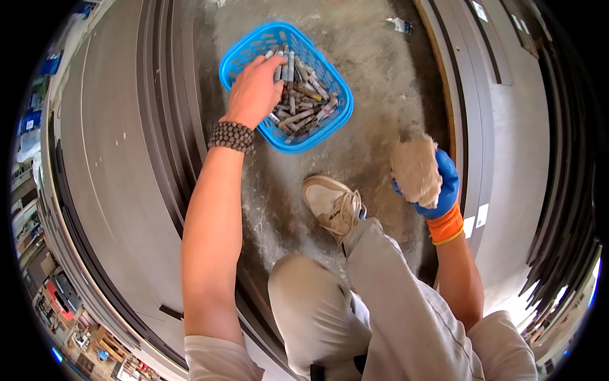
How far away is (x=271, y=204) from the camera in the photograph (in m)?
0.52

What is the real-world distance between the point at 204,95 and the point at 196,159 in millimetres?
217

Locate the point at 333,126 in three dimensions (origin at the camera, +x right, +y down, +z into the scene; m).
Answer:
(0.041, -0.124, 0.337)

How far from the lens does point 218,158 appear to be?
236mm

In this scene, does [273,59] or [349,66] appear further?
[349,66]

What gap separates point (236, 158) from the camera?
254mm

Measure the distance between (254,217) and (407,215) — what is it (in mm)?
445

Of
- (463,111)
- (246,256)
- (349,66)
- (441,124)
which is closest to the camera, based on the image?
(463,111)

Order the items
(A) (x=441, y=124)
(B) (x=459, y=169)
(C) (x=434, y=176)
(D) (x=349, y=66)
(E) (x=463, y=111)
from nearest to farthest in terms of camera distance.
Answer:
(C) (x=434, y=176), (E) (x=463, y=111), (B) (x=459, y=169), (D) (x=349, y=66), (A) (x=441, y=124)

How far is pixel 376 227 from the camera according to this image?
36.0 centimetres

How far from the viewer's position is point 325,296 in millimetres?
331

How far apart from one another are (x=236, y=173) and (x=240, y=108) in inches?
3.85

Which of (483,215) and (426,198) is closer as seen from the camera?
(426,198)

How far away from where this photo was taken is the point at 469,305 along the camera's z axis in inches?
9.00

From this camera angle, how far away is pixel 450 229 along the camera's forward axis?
0.29 m

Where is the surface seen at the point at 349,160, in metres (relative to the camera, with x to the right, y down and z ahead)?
(0.095, -0.088, 0.473)

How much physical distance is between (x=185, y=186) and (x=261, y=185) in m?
0.23

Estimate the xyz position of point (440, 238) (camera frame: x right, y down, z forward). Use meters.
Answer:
(0.247, 0.081, 0.305)

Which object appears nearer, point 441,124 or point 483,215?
point 483,215

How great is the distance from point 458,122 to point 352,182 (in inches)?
11.95

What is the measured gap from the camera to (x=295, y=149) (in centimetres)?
34.5

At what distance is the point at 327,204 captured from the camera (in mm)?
456

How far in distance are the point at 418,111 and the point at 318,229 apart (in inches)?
16.64
